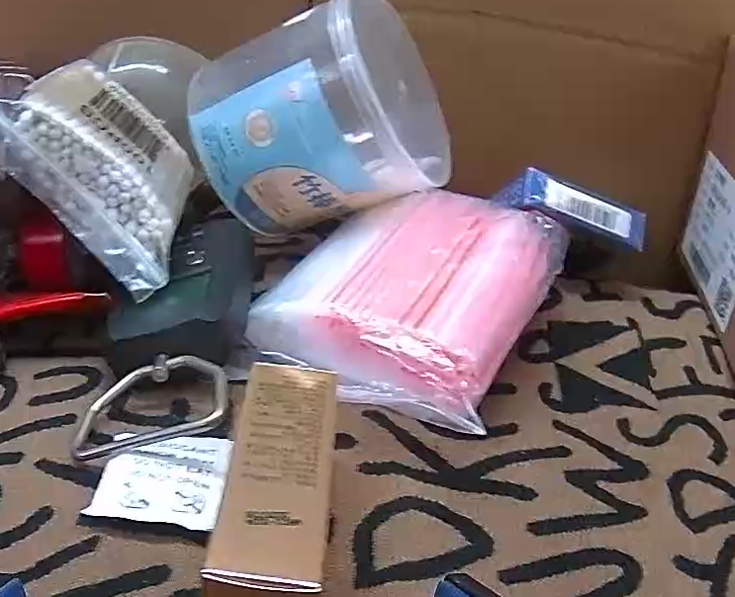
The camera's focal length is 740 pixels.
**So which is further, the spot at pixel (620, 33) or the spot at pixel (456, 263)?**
The spot at pixel (620, 33).

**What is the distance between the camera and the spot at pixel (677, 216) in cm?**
36.0 cm.

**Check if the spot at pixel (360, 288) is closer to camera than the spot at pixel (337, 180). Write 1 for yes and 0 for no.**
1

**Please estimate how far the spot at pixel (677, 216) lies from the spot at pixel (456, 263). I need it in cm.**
16.6 cm.

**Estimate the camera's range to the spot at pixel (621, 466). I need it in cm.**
22.7 cm.

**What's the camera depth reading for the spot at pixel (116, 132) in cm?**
25.5 cm.

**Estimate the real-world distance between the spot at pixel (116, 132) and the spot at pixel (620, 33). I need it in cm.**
23.1 cm.

